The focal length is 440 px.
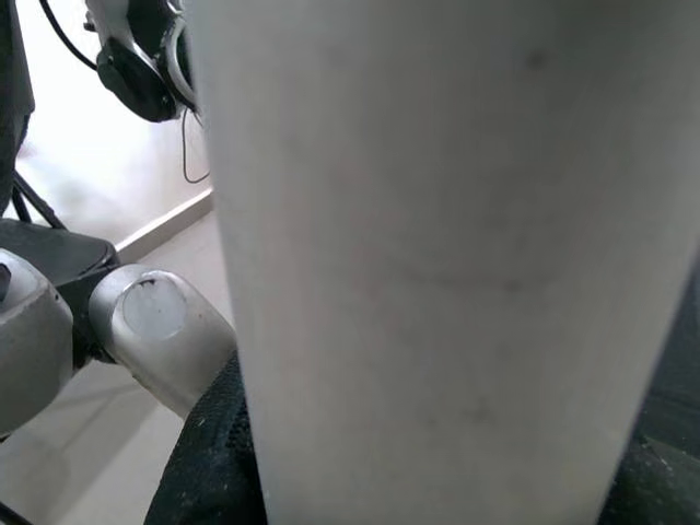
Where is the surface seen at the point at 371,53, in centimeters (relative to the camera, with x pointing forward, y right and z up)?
(4.1, 0.2, 1.9)

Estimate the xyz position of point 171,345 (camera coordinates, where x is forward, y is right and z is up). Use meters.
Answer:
(0.331, -0.135, -0.067)

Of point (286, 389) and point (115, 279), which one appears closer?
point (286, 389)

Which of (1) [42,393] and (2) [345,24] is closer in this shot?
(2) [345,24]

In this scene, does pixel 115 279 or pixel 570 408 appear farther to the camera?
pixel 115 279

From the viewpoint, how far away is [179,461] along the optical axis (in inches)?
2.46

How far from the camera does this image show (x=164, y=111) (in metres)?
0.31

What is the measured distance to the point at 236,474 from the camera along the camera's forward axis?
0.06 metres

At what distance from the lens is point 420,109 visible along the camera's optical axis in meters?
0.04

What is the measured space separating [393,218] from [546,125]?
0.67 inches

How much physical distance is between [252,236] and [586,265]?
0.04 metres

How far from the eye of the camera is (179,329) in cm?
33.6

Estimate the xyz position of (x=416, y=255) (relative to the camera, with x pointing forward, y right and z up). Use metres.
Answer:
(0.047, 0.007, 0.000)

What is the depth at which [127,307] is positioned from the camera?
1.079 feet

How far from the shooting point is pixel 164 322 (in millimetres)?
334

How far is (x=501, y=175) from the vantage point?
43mm

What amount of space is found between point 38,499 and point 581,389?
1.06 meters

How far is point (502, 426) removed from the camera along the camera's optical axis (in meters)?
0.05

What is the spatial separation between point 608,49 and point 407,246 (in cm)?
2.6

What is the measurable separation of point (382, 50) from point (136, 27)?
1.086 feet

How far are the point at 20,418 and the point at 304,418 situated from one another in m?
0.30
